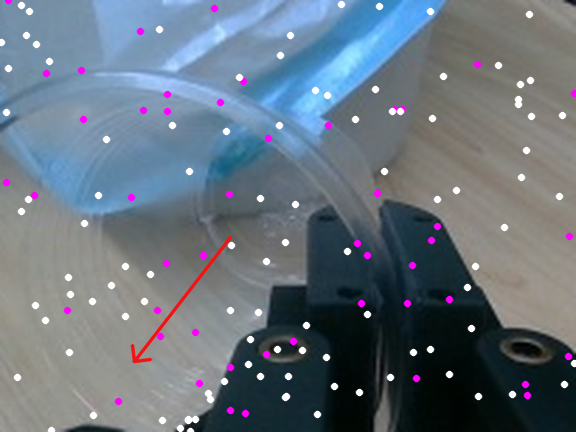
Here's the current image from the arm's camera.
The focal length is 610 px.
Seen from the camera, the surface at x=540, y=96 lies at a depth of 0.385 meters.
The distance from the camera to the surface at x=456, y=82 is 0.395 meters.
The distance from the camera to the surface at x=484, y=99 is 0.383 meters.
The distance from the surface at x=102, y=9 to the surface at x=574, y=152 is 0.276 meters.
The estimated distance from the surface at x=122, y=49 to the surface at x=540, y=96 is 0.289 meters.
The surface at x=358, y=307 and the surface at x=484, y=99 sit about 0.336 meters from each other.
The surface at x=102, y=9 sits 0.189 meters from the camera.
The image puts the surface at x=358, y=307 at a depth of 0.079 meters.
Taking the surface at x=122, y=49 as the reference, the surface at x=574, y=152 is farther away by 0.158 meters.
